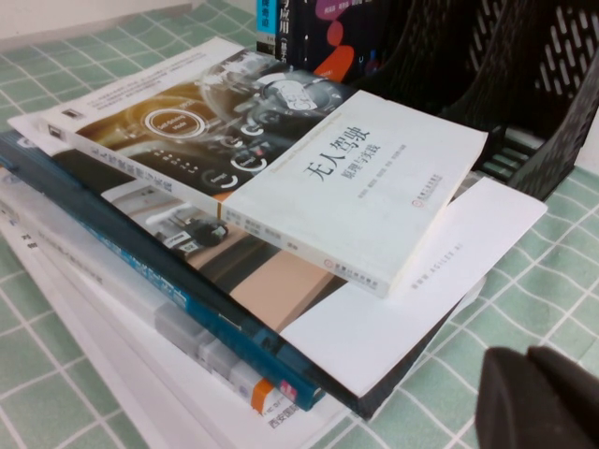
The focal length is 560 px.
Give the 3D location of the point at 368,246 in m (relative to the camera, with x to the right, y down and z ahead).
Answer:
(0.043, 0.009, 0.315)

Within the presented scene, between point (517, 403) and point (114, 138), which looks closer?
point (517, 403)

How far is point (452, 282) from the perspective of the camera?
0.323 metres

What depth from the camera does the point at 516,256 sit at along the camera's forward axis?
1.506 ft

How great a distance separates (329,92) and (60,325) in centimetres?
26.4

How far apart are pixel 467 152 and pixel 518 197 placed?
0.046 metres

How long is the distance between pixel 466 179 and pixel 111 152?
245 mm

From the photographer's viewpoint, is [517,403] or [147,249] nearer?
[517,403]

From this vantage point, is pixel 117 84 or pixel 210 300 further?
pixel 117 84

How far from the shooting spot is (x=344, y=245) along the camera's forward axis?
315 millimetres

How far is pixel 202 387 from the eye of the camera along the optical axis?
33.7 centimetres

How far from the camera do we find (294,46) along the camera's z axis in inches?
19.70

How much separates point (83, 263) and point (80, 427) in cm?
11.0

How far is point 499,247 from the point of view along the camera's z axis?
13.86 inches

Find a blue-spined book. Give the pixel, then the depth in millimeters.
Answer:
(223, 331), 312 millimeters

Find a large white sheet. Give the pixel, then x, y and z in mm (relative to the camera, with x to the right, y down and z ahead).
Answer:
(441, 271), at (86, 24, 328)

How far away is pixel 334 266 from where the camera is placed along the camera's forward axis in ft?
1.015

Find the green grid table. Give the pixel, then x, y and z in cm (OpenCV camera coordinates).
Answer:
[525,281], at (18.0, 3.9, 43.8)

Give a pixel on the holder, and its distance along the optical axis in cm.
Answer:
(533,85), 63.9 cm

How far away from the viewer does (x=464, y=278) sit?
0.326 meters

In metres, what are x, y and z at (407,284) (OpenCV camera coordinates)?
(0.065, 0.030, 0.316)
